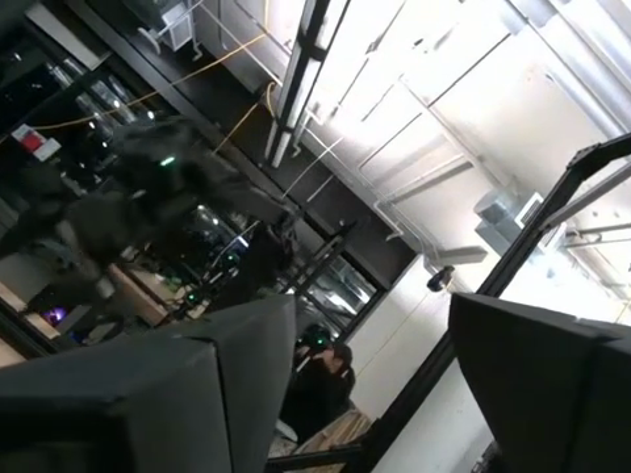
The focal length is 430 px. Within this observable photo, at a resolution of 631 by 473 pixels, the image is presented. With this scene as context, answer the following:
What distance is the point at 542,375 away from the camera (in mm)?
73

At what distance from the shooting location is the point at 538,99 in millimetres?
2446

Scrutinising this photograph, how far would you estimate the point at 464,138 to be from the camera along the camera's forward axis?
3.183 m

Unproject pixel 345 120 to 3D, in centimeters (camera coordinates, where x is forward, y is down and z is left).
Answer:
(422.8, -115.4, -29.8)

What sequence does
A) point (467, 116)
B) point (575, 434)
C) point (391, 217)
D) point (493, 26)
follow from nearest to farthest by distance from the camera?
point (575, 434) → point (493, 26) → point (467, 116) → point (391, 217)

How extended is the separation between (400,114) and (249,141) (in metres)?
2.229

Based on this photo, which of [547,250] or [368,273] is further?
[368,273]

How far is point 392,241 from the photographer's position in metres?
5.280

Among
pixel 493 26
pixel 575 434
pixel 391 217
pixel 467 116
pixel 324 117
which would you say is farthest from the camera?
pixel 391 217

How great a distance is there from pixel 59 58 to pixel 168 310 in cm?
398.8

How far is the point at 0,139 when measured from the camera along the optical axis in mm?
4235

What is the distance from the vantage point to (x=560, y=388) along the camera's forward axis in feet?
0.226

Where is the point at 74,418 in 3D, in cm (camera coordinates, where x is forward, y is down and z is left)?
(4.2, 1.7, 2.3)

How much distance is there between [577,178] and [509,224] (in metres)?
2.214

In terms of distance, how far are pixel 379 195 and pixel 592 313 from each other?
8.326 ft

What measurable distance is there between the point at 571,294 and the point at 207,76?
14.951 ft

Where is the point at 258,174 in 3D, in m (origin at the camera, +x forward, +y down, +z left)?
(5.129, -0.744, 0.673)

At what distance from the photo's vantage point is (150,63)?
5.100m

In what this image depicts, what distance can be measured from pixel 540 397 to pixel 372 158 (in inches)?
175.73

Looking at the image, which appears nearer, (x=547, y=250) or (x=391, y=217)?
(x=547, y=250)

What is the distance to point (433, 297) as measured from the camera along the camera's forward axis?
5.072 m

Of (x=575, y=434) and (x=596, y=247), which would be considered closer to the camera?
(x=575, y=434)

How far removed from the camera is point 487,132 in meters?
2.963
